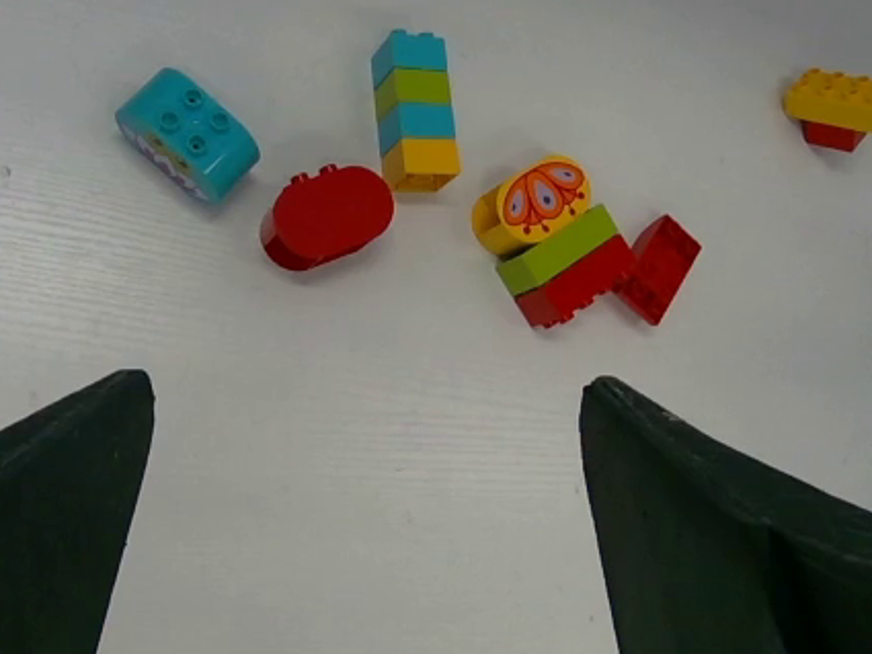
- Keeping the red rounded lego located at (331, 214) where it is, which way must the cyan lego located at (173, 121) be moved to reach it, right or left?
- Right
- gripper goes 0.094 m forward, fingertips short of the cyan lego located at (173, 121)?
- Yes
